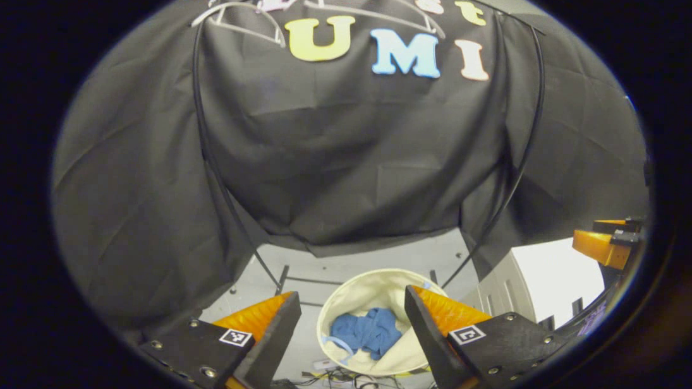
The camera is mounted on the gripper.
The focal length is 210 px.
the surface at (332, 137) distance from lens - 94.2 cm
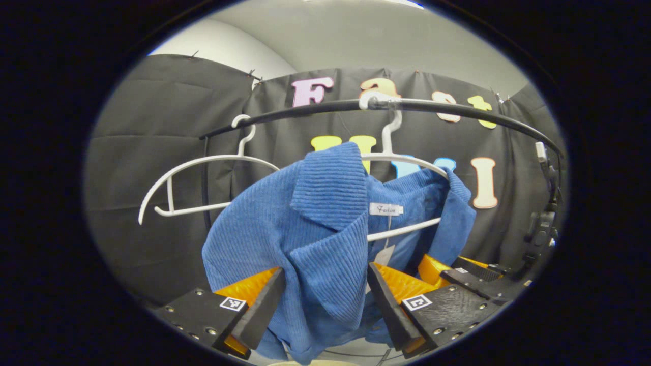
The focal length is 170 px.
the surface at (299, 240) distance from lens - 13.0 cm
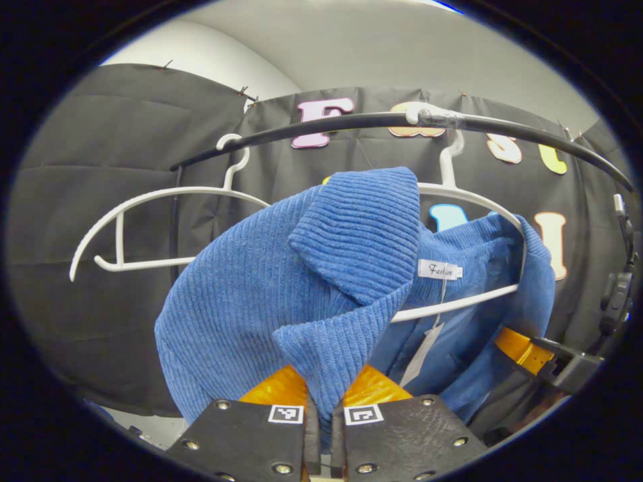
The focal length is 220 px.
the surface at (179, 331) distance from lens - 9.6 cm
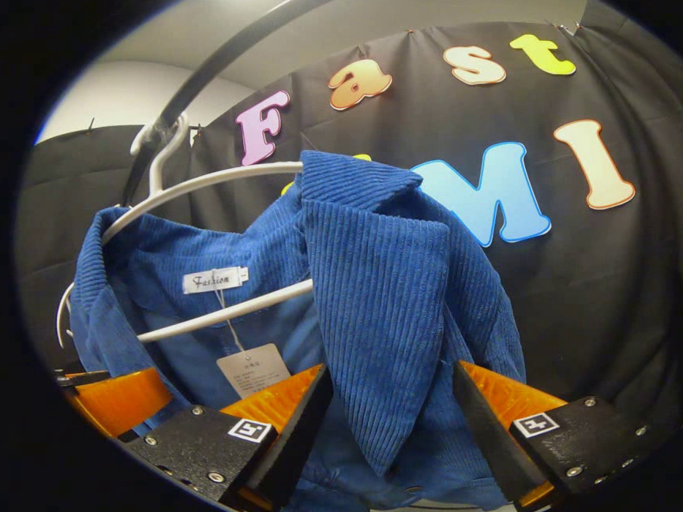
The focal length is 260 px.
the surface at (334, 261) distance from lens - 11.9 cm
